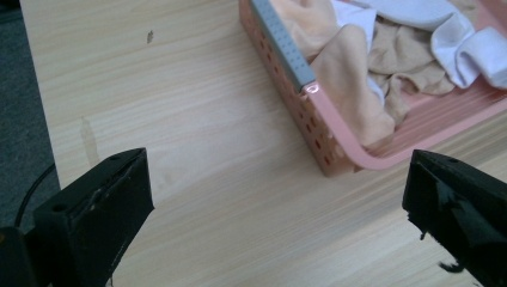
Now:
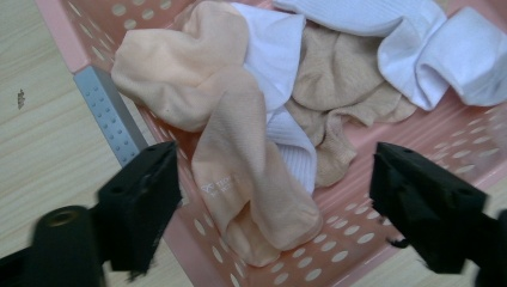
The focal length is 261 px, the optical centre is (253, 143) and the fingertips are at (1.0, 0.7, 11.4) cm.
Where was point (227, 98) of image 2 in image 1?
[344, 31]
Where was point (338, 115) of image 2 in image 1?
[399, 78]
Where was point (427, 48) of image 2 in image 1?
[463, 45]
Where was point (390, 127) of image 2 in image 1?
[434, 98]
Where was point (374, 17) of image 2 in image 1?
[427, 15]
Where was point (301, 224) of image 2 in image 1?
[386, 126]
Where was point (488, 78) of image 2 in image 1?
out of view
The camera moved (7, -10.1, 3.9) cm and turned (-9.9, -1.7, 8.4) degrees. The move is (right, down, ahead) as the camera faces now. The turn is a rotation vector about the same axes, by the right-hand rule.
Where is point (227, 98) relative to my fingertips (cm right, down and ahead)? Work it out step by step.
Match in image 1: (344, 31)
Lens distortion: small
Without the rotation = (344, 31) rotated by (9.9, 1.7, -8.4) degrees = (340, -44)
Shift in y = -44 - 98 = -142 px
Pixels from centre = -44 - 143 = -187 px
Depth = (focal length * move down - pixels from centre * move ahead) / shift = (261 * (-10.1) - (-187) * 3.9) / (-142) = (-2636.1 - (-729.3)) / (-142) = -1906.8 / (-142) = 13.4 cm
Right of the camera = (x - centre x) * depth / focal length = (227 - 253) * 13.4 / 261 = -1.3 cm
Down from the camera = (y - centre y) * depth / focal length = (98 - 143) * 13.4 / 261 = -2.3 cm
From the fingertips = (right, down, depth) - fingertips = (-1.3, -2.3, 13.4) - (1.0, 0.7, 11.4) = (-2.3, -3.0, 2.0) cm
Would the fingertips close on that exact spot? no
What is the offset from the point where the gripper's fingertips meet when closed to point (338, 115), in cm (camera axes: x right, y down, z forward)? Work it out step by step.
Match in image 1: (399, 78)
Lens distortion: small
Without the rotation = (399, 78) rotated by (9.9, 1.7, -8.4) degrees = (404, 2)
Shift in y = 2 - 115 = -113 px
Pixels from centre = 2 - 143 = -141 px
Depth = (focal length * move down - pixels from centre * move ahead) / shift = (261 * (-10.1) - (-141) * 3.9) / (-113) = (-2636.1 - (-549.9)) / (-113) = -2086.2 / (-113) = 18.5 cm
Right of the camera = (x - centre x) * depth / focal length = (338 - 253) * 18.5 / 261 = 6.0 cm
Down from the camera = (y - centre y) * depth / focal length = (115 - 143) * 18.5 / 261 = -2.0 cm
From the fingertips = (right, down, depth) - fingertips = (6.0, -2.0, 18.5) - (1.0, 0.7, 11.4) = (5.0, -2.7, 7.1) cm
Would the fingertips close on that exact spot? no
